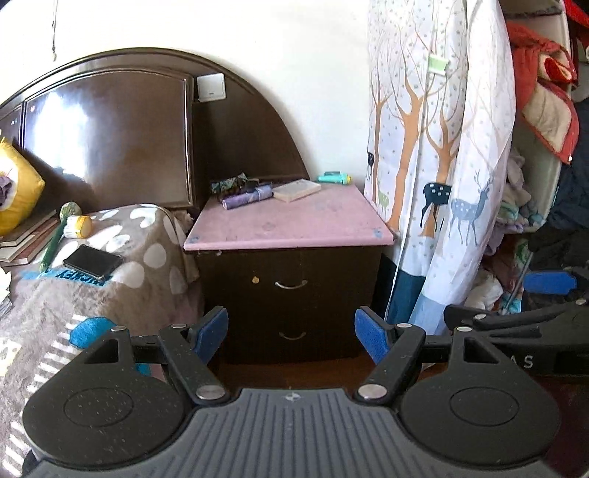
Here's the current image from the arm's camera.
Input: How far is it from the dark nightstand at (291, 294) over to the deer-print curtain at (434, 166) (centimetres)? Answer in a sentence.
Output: It's about 45.4 cm.
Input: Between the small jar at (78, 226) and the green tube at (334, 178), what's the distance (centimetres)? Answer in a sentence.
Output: The distance is about 79.0 cm.
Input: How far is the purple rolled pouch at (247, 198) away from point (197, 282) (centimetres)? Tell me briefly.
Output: About 27.4 cm, straight-line.
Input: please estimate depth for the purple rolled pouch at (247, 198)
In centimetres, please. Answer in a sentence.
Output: The purple rolled pouch at (247, 198) sits about 75.3 cm away.
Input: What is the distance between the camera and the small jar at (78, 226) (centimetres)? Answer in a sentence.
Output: That's 54.5 cm.
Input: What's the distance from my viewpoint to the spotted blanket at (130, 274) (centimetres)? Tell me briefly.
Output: Roughly 47.2 cm from the viewpoint.
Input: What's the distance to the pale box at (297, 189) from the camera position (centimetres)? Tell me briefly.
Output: About 80.5 cm from the camera.
